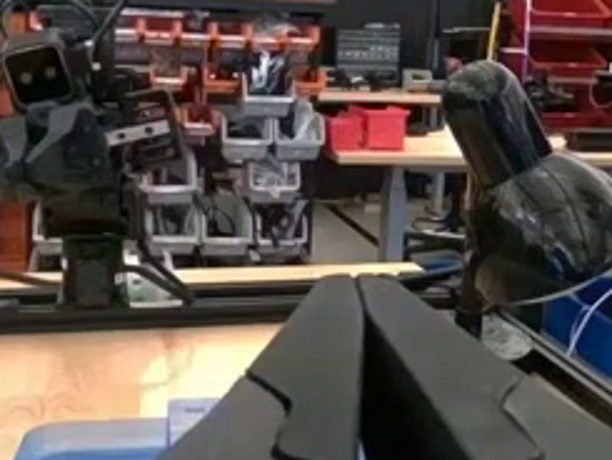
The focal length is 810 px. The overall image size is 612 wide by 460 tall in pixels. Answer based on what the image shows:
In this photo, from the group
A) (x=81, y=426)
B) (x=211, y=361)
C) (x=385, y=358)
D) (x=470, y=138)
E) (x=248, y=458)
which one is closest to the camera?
(x=248, y=458)

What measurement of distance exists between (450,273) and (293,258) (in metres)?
1.515

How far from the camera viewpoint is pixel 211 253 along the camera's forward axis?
2245 mm

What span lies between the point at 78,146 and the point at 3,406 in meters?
0.193

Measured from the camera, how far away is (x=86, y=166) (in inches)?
22.03

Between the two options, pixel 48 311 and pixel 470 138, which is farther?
pixel 48 311

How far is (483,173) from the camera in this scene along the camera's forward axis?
555 mm

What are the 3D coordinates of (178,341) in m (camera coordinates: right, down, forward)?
(-0.111, 0.095, 0.707)

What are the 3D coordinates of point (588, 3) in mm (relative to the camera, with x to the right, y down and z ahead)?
(1354, -1090, 3871)

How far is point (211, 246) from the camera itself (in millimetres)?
2247

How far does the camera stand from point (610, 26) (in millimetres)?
3832

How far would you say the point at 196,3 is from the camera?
7.089ft

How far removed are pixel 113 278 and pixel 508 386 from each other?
68.9 centimetres

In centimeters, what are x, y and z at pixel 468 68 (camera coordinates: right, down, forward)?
(10.9, -10.9, 54.4)

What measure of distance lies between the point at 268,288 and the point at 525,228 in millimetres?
332

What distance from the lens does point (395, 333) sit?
8.6cm

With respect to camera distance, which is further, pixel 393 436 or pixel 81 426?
pixel 81 426

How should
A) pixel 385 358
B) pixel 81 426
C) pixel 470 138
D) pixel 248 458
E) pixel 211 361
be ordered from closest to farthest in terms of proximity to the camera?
pixel 248 458 < pixel 385 358 < pixel 81 426 < pixel 470 138 < pixel 211 361

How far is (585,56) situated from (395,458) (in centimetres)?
405.7

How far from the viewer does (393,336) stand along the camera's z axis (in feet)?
0.279

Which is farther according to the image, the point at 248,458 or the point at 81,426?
the point at 81,426

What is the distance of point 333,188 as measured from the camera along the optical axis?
2845 mm

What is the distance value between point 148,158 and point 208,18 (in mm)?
1695
